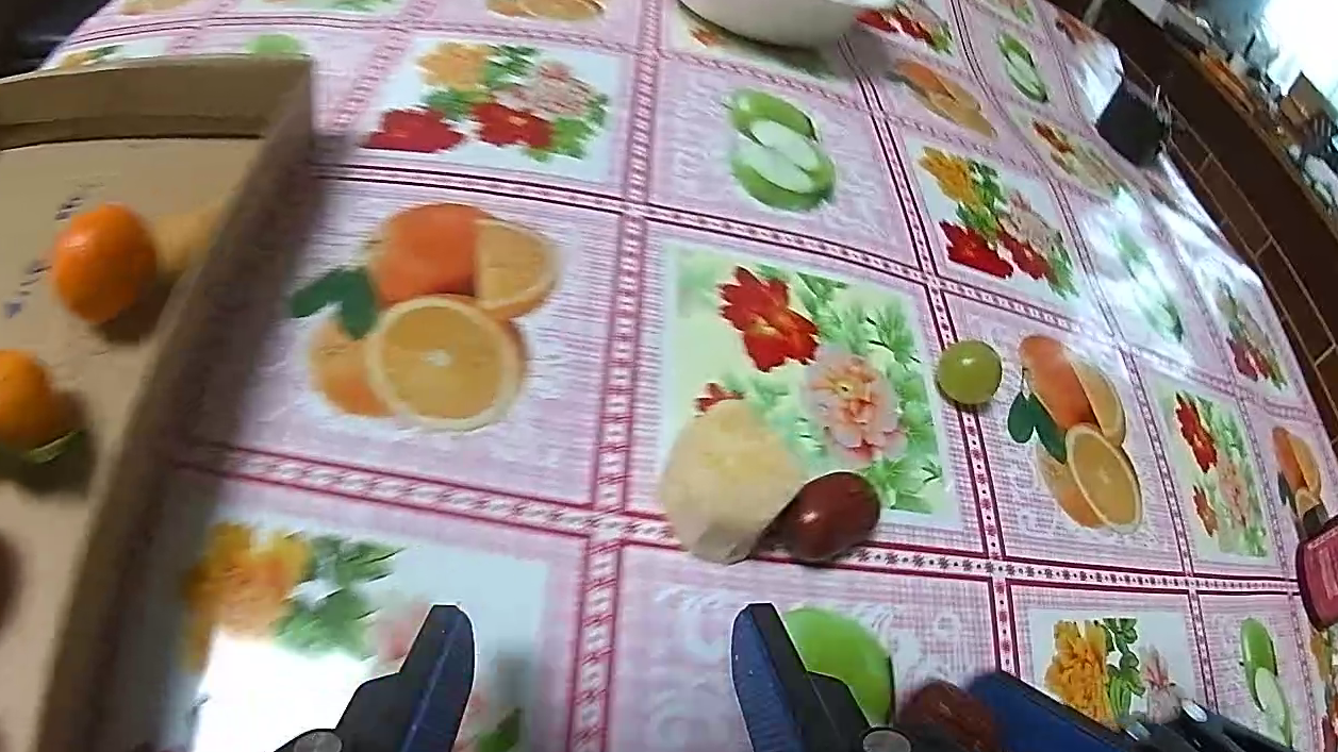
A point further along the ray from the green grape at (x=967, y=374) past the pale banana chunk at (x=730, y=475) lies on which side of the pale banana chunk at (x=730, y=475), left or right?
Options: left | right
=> left
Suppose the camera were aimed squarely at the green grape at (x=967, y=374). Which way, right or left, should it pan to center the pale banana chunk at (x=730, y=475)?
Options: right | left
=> left
